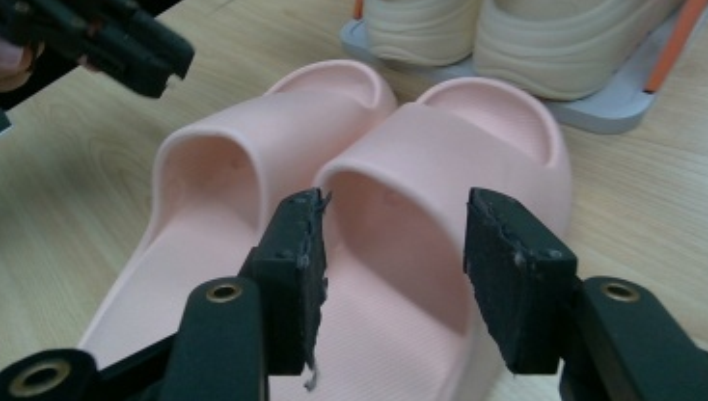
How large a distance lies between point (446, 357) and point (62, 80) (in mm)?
489

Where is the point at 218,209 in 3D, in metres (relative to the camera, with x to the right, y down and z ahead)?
(-0.082, 0.005, 0.258)

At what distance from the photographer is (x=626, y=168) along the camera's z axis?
23.0 cm

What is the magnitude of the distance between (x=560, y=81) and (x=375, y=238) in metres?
0.141

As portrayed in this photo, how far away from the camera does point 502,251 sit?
8.0 centimetres

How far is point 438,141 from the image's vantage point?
0.178 m

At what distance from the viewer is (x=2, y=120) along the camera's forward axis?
16.89 inches

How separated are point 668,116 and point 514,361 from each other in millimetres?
244

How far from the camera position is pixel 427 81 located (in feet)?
1.029

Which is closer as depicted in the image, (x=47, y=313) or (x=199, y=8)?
(x=47, y=313)

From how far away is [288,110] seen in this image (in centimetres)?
22.2

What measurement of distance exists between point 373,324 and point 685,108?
0.739 feet

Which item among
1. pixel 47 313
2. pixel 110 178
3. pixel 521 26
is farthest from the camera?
pixel 110 178

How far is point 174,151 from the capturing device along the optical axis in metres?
0.222

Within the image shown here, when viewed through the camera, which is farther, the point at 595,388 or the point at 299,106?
the point at 299,106

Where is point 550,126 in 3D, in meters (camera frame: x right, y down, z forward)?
(0.101, -0.038, 0.212)

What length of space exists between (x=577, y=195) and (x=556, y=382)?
102 millimetres

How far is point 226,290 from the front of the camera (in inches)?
2.82

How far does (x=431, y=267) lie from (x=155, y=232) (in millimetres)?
162

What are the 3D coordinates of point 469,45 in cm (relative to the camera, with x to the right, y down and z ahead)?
(8.1, -10.8, 29.0)

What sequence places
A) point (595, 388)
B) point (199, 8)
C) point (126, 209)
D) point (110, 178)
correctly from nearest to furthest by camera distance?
point (595, 388) → point (126, 209) → point (110, 178) → point (199, 8)

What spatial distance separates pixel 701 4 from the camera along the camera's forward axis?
0.219 meters

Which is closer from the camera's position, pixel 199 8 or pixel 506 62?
pixel 506 62
